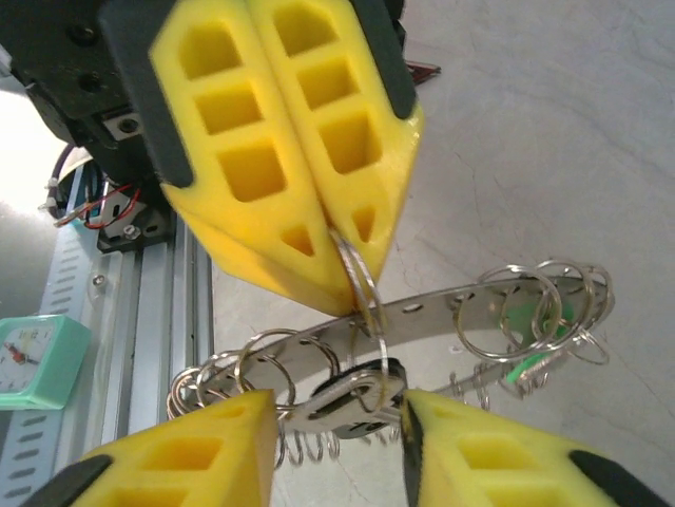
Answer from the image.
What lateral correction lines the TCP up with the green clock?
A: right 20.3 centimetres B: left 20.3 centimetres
B
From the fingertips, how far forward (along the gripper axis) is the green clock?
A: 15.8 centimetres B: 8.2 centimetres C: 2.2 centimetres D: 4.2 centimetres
A
